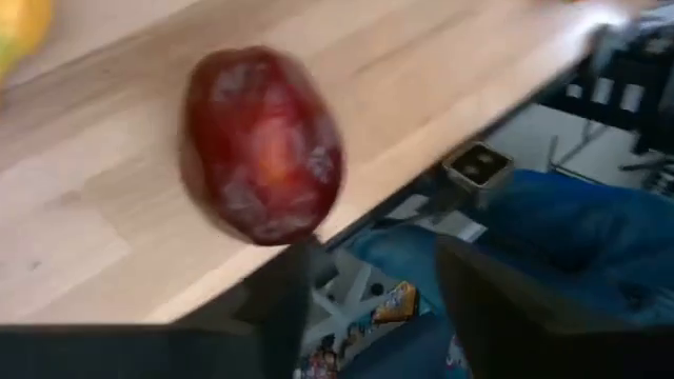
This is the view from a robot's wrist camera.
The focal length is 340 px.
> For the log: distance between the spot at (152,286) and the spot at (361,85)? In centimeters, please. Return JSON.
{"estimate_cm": 18.4}
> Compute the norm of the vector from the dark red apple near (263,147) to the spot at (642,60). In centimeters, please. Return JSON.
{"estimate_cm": 63.8}
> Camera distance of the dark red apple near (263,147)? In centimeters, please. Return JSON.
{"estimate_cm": 12.7}
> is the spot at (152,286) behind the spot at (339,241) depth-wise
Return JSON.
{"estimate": false}
